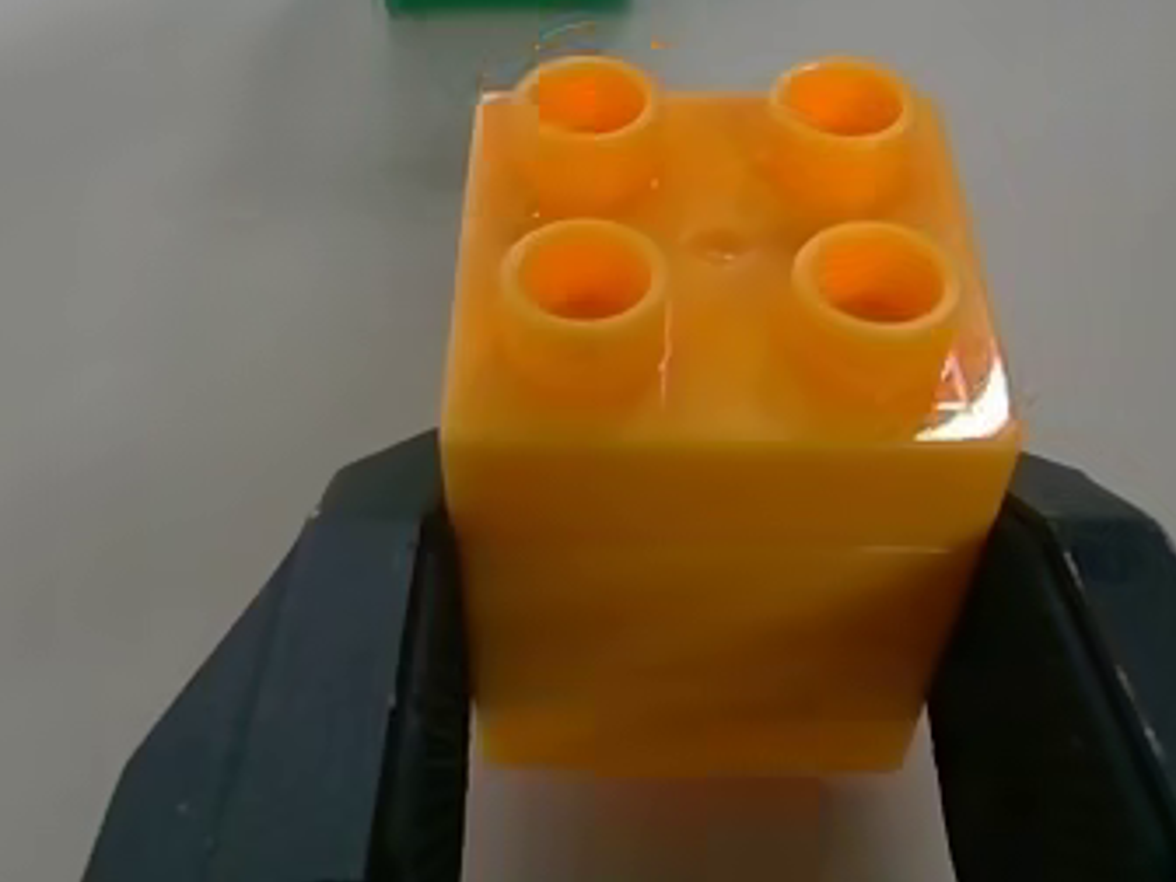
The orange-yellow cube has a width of 3 centimetres.
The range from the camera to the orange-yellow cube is 8 centimetres.
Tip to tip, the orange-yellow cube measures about 5 centimetres.
